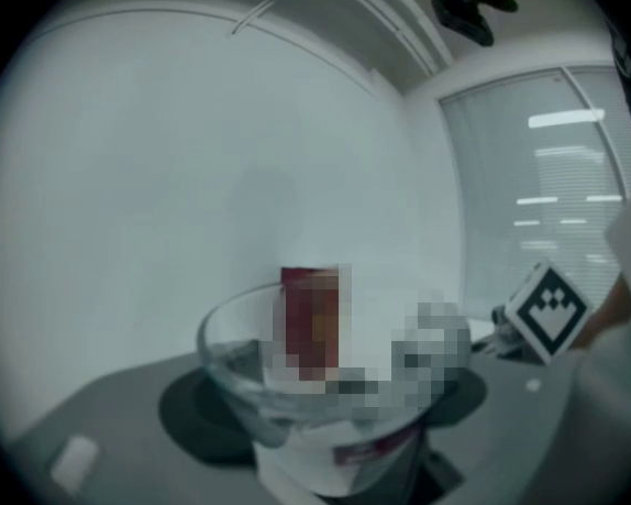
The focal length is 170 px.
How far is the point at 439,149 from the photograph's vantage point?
2.853 ft

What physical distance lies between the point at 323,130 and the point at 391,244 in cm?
60.8

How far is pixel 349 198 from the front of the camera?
25.04 inches

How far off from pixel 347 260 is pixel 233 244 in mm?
400

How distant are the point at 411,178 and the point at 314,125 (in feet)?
2.48

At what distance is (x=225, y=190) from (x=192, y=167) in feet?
0.35

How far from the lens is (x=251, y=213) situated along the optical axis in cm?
43.8

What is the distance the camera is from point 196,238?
0.36m

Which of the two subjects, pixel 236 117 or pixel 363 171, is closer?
pixel 236 117

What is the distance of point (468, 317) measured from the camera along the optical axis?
0.69 meters

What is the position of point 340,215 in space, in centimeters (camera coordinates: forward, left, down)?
(60.7, -9.1, -14.1)

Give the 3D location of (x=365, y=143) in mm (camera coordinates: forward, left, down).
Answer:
(713, -236, -539)

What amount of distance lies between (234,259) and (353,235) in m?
0.43

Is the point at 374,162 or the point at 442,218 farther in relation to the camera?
the point at 442,218

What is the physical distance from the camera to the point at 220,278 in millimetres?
390

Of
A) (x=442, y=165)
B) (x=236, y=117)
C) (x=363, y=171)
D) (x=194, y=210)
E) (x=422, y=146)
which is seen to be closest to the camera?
(x=194, y=210)

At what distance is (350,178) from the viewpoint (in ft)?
2.11

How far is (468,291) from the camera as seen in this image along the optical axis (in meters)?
0.71

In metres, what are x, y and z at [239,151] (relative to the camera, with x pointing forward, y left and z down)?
(0.417, 0.220, -0.289)

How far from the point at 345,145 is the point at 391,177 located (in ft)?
1.13

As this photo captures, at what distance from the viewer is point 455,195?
0.80m

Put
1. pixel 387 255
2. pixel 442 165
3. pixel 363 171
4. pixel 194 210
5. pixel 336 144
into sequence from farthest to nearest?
1. pixel 442 165
2. pixel 387 255
3. pixel 363 171
4. pixel 336 144
5. pixel 194 210

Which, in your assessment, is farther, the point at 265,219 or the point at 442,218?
the point at 442,218
